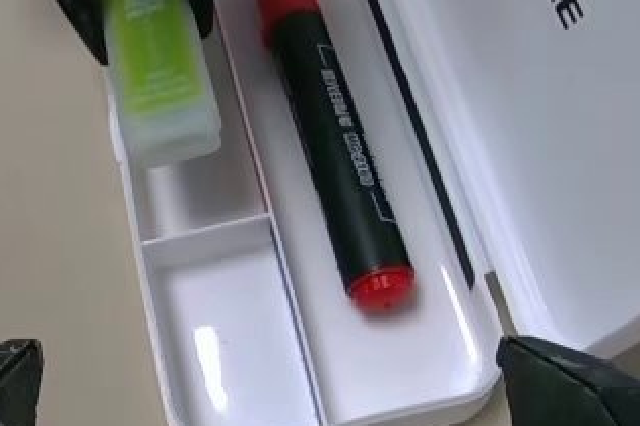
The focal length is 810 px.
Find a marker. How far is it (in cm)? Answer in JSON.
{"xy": [368, 246], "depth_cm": 20.7}
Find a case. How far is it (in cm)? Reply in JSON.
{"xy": [612, 108], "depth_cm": 16.7}
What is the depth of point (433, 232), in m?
0.215
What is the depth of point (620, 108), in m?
0.164
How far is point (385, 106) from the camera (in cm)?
23.2
